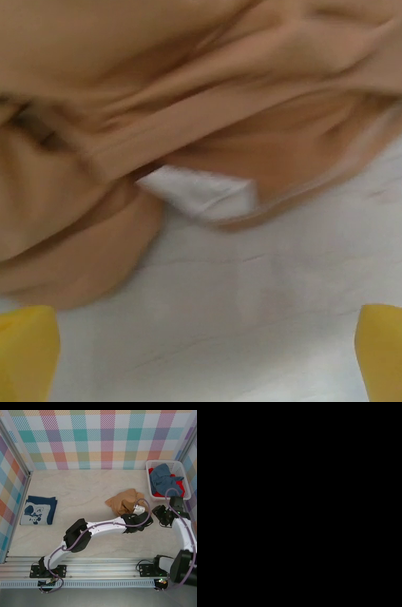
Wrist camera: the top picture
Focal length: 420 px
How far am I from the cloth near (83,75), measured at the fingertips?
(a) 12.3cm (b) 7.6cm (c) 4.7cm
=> b
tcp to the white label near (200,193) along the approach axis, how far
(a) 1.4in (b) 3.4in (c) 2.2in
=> c
